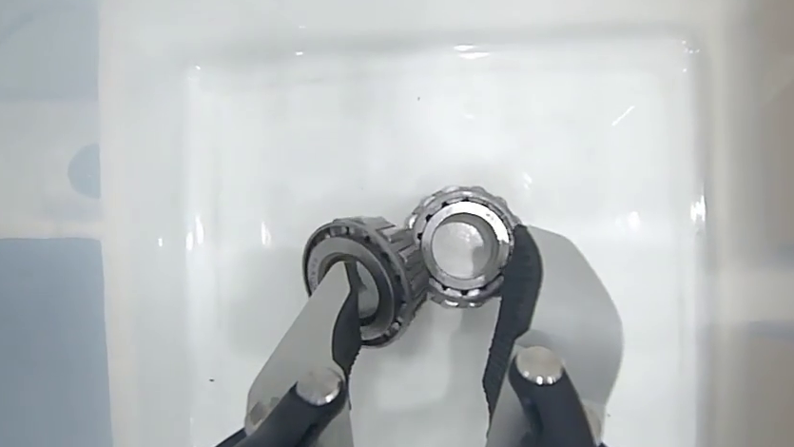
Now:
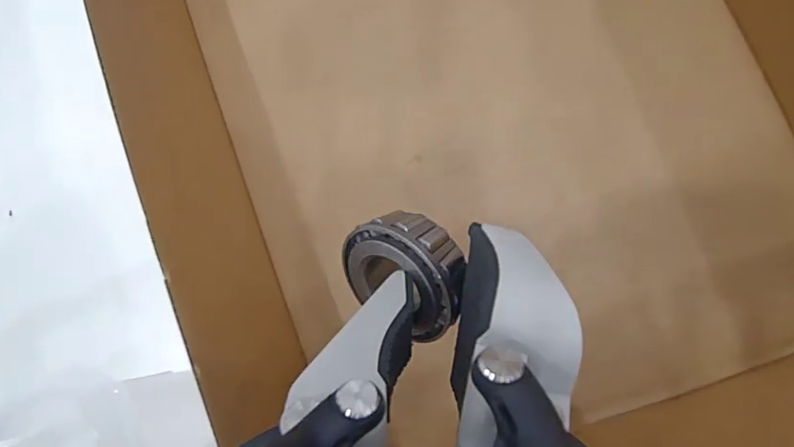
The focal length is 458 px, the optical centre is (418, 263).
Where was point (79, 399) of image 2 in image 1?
[315, 10]
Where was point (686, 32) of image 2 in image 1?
out of view
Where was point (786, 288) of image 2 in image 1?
out of view
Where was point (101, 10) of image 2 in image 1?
out of view
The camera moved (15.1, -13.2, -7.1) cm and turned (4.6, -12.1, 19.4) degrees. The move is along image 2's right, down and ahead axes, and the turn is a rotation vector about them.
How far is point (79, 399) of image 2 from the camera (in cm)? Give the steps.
In image 1: (315, 10)
Lens distortion: too large to triangulate
Depth ≈ 23.2 cm
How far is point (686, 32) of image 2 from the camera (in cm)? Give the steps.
In image 1: out of view, so can't triangulate
Depth ≈ 15.6 cm
